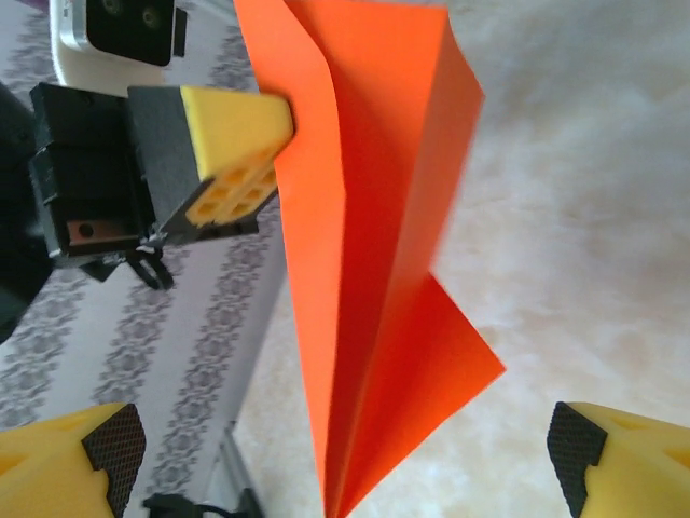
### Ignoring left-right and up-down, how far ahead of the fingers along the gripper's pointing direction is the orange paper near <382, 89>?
8.1 cm.

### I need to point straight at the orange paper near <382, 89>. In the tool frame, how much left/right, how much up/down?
1.2 cm to the right / 6.4 cm up.

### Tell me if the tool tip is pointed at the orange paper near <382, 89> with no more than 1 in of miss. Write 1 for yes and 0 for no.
0

